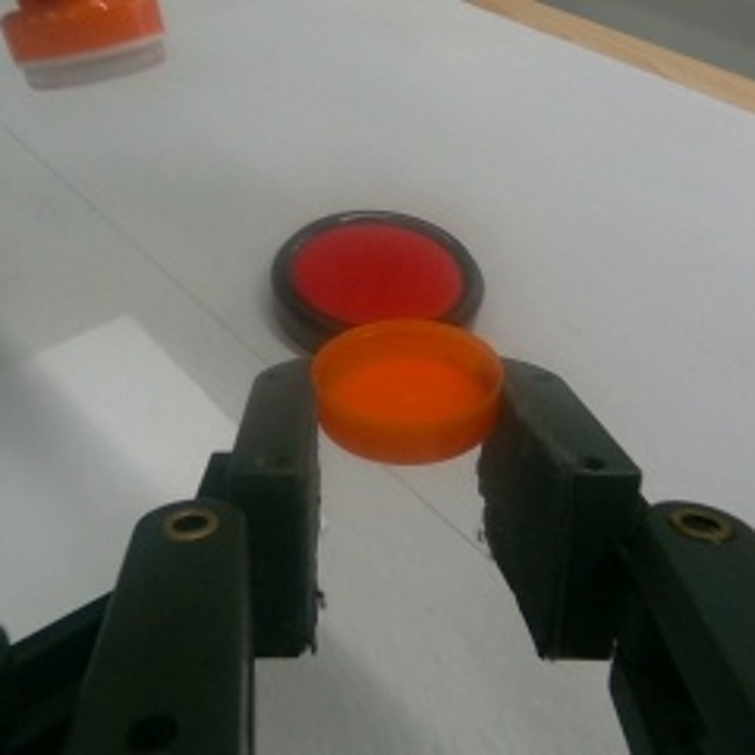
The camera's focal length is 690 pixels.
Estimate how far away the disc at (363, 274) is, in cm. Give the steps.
True span ≈ 6.7 cm
Edge pixels: (275, 289), (474, 257)
Apparent span = √((474 - 275)² + (289 - 257)²) = 202 px
Depth = focal length · true span / apparent span = 690 · 6.7 / 202 = 22.9 cm
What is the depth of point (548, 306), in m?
0.232
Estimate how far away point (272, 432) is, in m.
0.083
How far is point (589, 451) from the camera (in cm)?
7.6
